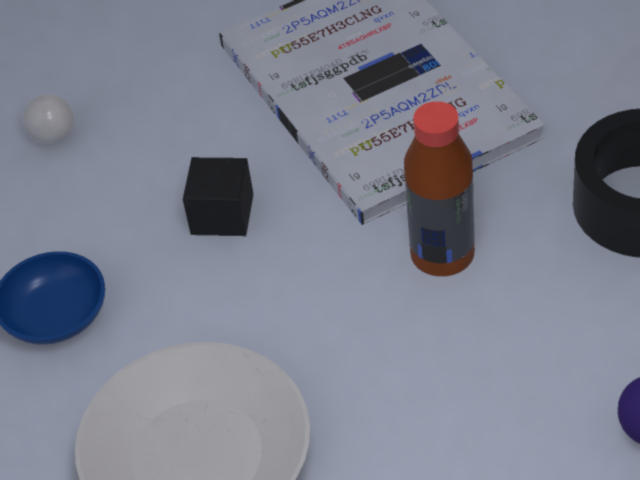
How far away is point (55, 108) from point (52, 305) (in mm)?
174

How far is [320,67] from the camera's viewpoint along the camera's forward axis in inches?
50.95

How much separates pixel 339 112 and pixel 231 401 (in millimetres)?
273

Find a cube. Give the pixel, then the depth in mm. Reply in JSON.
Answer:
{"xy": [218, 196], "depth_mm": 1175}

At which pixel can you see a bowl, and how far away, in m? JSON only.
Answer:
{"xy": [50, 297], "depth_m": 1.177}

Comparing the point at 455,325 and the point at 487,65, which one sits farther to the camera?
the point at 487,65

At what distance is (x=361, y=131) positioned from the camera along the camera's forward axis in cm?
124.3

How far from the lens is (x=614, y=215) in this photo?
1.134m

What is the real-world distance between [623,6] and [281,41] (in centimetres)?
28.3

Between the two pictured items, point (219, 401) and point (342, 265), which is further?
point (342, 265)

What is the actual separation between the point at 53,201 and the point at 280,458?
31.1 cm

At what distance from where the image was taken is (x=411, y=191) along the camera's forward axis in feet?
3.636

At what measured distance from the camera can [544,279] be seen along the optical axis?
3.780ft

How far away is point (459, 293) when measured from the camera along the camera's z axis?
45.30 inches

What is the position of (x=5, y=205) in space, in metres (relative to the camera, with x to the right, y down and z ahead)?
(-0.242, -0.027, 1.246)

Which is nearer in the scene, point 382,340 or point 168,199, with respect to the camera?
point 382,340

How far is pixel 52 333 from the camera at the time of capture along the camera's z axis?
1155 mm

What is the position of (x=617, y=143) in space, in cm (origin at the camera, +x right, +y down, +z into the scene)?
(21.9, -7.1, 119.0)

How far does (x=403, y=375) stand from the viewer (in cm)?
110.9
